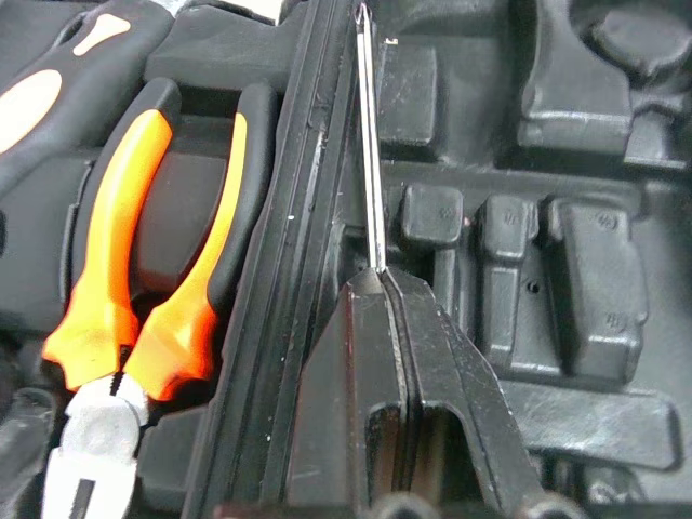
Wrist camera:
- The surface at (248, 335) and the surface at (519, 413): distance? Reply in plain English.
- The distance is about 2.8 in.
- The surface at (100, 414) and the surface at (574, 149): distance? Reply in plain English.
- The distance is about 6.0 in.
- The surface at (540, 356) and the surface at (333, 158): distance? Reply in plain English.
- The distance is about 3.1 in.
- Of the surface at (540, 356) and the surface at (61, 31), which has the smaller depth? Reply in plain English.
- It looks like the surface at (540, 356) is nearer.
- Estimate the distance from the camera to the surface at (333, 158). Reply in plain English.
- It's about 4.9 in away.
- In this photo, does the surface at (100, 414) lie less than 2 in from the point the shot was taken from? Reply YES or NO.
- NO
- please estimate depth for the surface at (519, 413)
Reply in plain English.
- Around 4.2 in.
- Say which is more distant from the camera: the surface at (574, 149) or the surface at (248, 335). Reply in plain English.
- The surface at (574, 149) is the more distant one.
